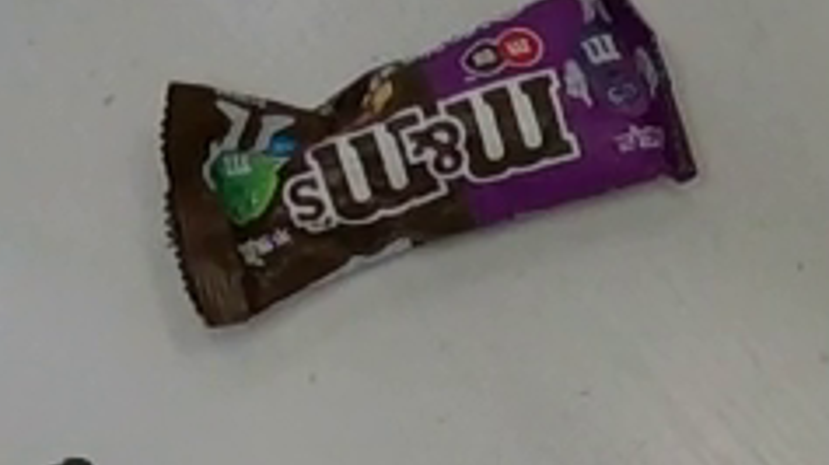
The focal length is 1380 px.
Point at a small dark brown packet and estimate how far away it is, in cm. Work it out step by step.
Pixel: (424, 138)
Edges: (170, 216), (664, 62)
Size in pixels = √((664 − 170)² + (216 − 62)²) = 517 px
Physical size ≈ 12.7 cm
Depth = focal length × physical size ÷ size in pixels = 1380 × 12.7 ÷ 517 = 33.9 cm
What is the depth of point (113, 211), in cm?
35.7
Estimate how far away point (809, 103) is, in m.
0.35
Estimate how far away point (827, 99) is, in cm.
35.0
